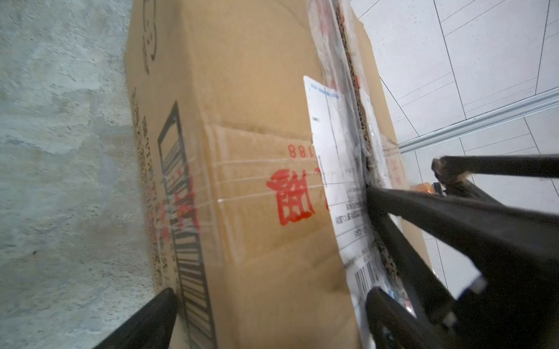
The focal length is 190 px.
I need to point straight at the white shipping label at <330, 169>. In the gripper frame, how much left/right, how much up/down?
Right 2.9 cm, up 5.4 cm.

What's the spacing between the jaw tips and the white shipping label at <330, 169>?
6.5 cm.

